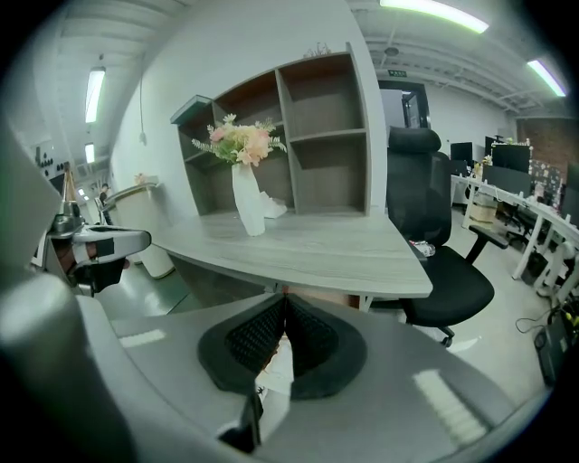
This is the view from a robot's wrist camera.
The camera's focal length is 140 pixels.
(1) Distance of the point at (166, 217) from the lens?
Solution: 120.3 cm
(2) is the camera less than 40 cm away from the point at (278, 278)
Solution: yes
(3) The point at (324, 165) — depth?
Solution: 51.7 cm
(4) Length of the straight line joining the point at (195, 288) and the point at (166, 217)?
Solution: 102.9 cm
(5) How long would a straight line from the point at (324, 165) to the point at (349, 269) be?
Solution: 43.7 cm
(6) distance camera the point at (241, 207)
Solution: 36.8 cm
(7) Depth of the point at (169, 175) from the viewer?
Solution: 89.9 cm
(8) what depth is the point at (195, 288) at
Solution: 70.7 cm
